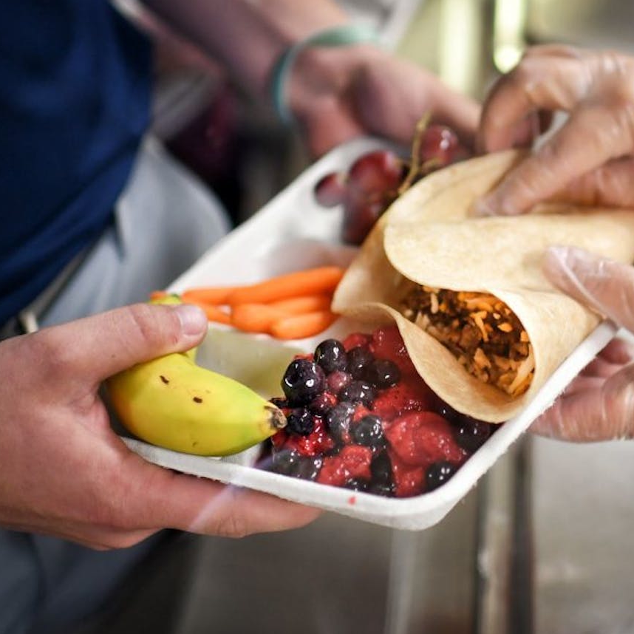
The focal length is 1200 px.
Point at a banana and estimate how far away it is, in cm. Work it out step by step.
Location: (190, 406)
Endpoints: (106, 385), (282, 427)
Span in the image = √((282 − 106)² + (427 − 385)²) = 181 px
True span ≈ 7.6 cm
Distance from the camera = focal length × true span / span in the image = 1200 × 7.6 / 181 = 50.4 cm
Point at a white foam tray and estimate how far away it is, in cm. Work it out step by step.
Location: (268, 358)
Endpoints: (205, 341), (592, 358)
Span in the image = √((592 − 205)² + (358 − 341)²) = 387 px
True span ≈ 18.5 cm
Distance from the camera = focal length × true span / span in the image = 1200 × 18.5 / 387 = 57.4 cm
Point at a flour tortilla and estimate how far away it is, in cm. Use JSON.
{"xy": [487, 268], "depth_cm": 60.8}
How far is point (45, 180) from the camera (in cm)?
64.9
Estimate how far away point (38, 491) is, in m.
0.531
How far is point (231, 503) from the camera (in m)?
0.518
